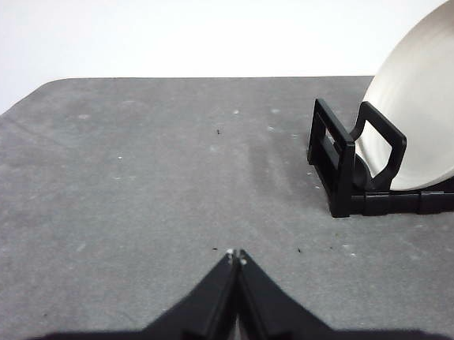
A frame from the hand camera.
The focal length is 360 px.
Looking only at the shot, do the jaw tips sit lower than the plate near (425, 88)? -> Yes.
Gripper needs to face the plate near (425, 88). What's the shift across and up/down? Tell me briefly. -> Move the gripper 199 mm right and 38 mm up.
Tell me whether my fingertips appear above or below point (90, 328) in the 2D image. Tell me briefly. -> In the 2D image, the fingertips are above point (90, 328).
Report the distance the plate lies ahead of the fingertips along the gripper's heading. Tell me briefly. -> Roughly 290 mm.
